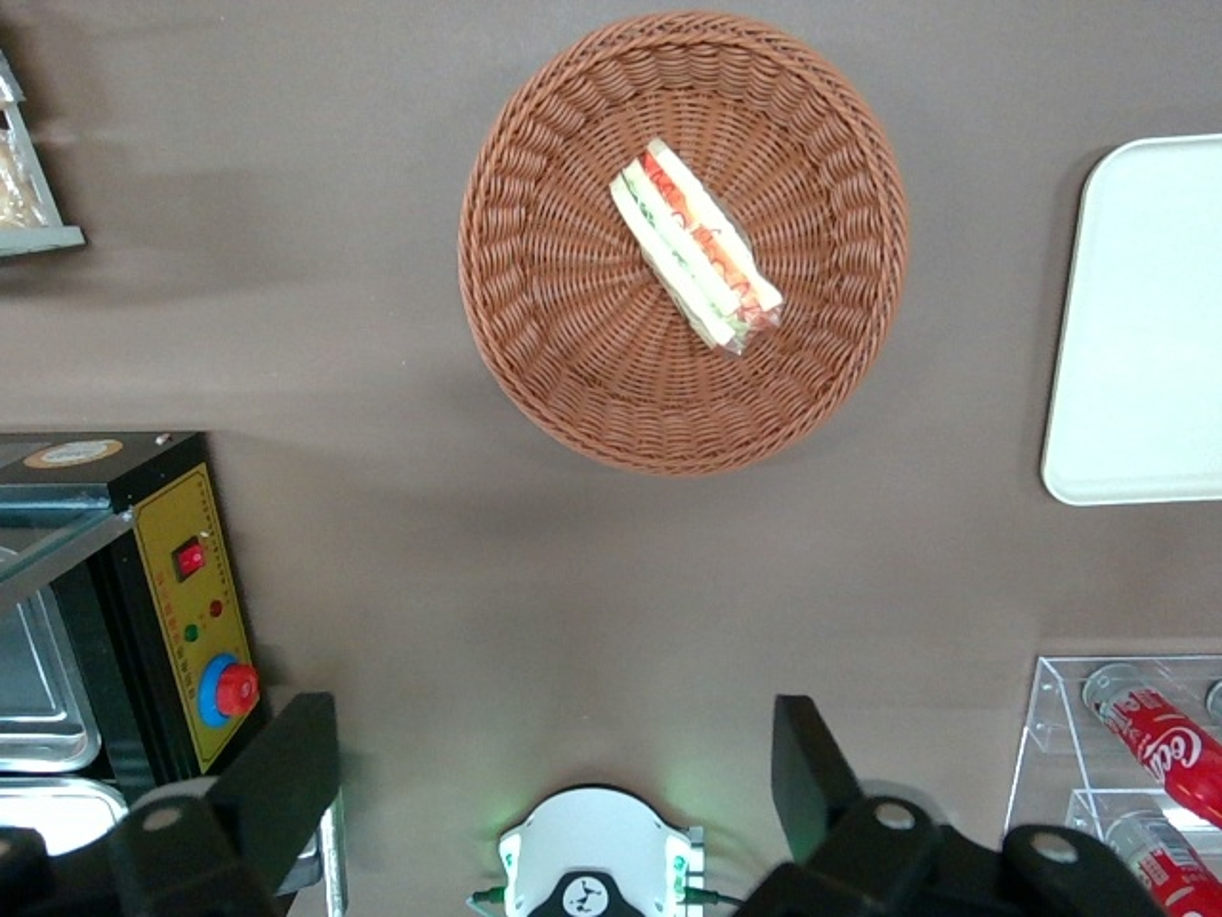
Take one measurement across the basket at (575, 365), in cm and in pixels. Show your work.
Physical size: about 28.9 cm
Edges: (459, 243), (905, 243)
Apparent size = 905 - 459 = 446 px
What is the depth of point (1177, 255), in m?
0.52
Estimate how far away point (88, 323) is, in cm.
57.0
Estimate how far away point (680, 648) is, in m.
0.66
